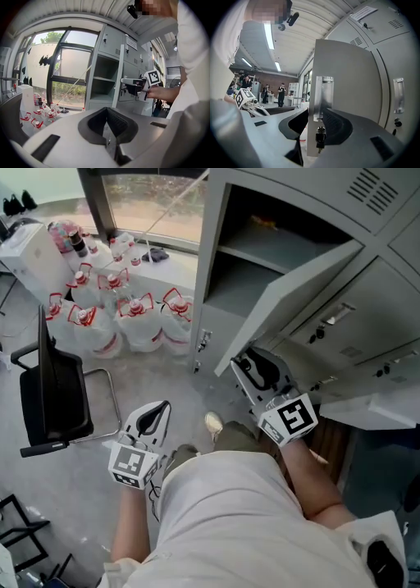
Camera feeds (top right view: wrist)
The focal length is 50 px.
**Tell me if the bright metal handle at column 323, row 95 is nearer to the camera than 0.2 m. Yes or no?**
Yes

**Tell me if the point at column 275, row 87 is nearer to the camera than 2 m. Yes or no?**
No

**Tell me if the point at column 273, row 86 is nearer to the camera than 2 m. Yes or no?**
No

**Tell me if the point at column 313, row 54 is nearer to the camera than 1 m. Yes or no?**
No

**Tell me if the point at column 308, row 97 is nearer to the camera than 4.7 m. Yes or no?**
Yes

